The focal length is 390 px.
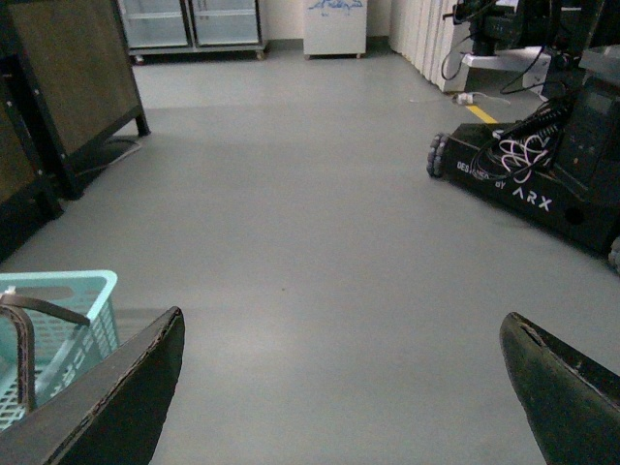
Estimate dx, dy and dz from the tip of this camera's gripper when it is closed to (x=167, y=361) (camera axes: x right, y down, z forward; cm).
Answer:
(-4.0, 0.6, -1.3)

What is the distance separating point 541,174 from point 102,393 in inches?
45.78

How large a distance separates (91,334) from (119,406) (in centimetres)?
62.7

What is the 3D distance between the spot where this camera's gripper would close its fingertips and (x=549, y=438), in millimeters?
51

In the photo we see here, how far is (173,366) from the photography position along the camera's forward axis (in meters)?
0.09

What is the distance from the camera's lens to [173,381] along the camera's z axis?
92 mm

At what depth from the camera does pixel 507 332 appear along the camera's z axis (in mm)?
97

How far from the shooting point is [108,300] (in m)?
0.65

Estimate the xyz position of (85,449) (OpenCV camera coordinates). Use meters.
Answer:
(-0.037, 0.035, 0.063)

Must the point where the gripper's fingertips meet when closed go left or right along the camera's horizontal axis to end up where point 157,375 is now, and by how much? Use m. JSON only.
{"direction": "left", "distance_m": 0.041}

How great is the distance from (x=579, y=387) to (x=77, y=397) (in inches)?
3.65

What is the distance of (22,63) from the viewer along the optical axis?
1130 millimetres

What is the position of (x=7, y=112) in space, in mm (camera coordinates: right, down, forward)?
(-868, -356, 1094)

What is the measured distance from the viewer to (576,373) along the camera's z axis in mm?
74

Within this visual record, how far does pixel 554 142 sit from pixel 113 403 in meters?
1.19

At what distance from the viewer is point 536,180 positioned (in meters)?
1.03

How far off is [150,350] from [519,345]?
0.274 feet

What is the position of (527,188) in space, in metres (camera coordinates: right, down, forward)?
(0.598, -0.134, 1.056)

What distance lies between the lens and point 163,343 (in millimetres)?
84

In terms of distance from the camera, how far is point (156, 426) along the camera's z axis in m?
0.09

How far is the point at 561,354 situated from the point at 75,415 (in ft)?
0.31
